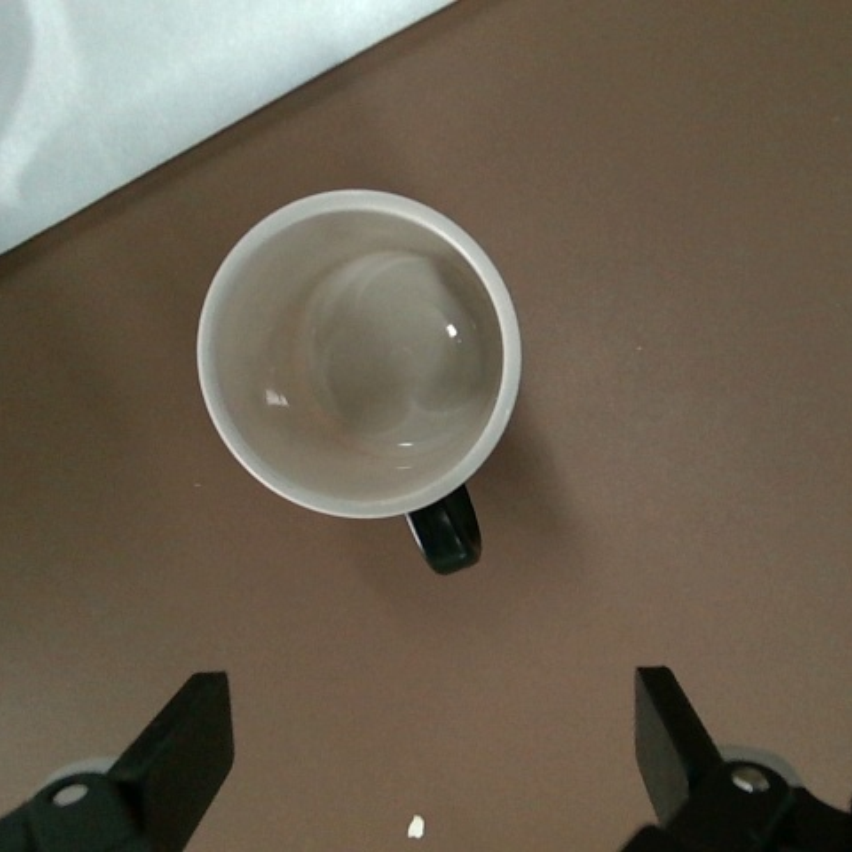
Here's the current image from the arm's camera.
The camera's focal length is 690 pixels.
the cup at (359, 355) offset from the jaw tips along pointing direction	134 mm
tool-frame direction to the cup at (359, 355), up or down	Up
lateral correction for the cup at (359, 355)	Left
